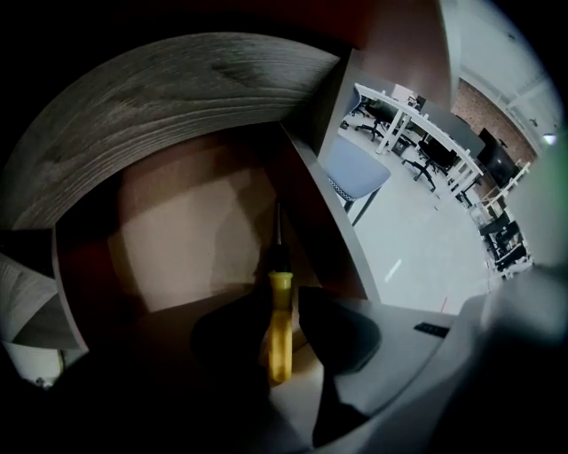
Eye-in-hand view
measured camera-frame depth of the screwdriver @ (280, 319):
4 inches
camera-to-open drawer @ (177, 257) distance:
4 inches
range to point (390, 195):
43 inches
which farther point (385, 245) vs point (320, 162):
point (385, 245)
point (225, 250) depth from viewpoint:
4 inches
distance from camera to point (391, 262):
29 inches
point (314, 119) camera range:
3 inches
